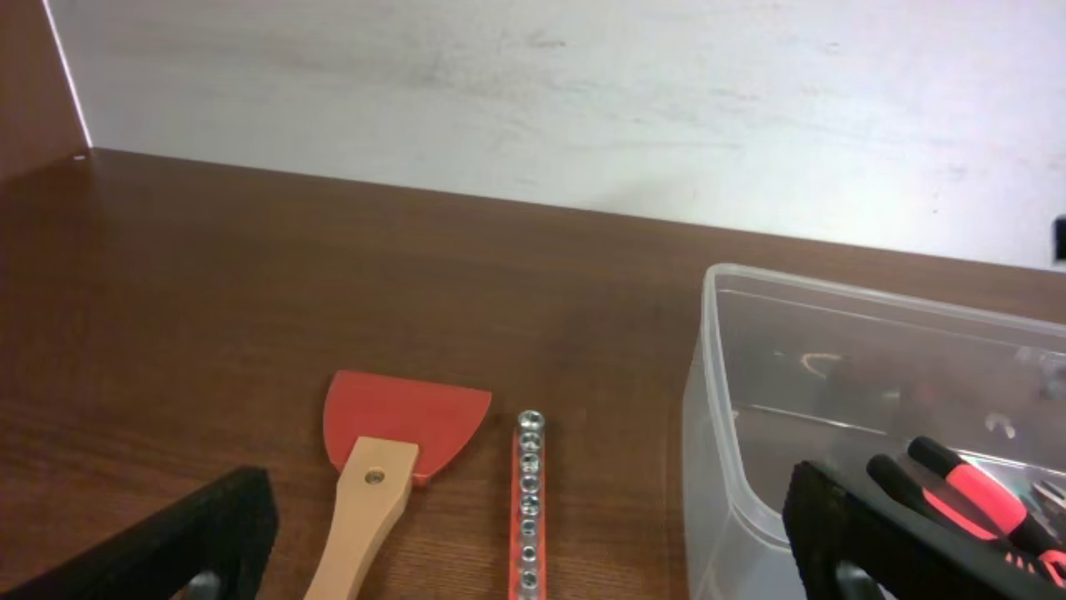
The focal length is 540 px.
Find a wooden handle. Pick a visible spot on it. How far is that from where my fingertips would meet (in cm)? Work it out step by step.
Where the fingertips would meet: pixel (528, 492), depth ≈ 9.5 cm
Wooden handle: pixel (375, 475), depth ≈ 27.6 cm
Ahead = object depth − fingertip depth = 27.6 − 9.5 = 18.1 cm
Right of the fingertips ≈ -8.0 cm
Down from the fingertips ≈ 5.5 cm
Distance = √(ahead² + right² + down²) = √(18.1² + (-8.0)² + 5.5²) = 20.5 cm
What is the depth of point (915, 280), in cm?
56.5
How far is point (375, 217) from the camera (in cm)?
55.2
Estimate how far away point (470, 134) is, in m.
0.59
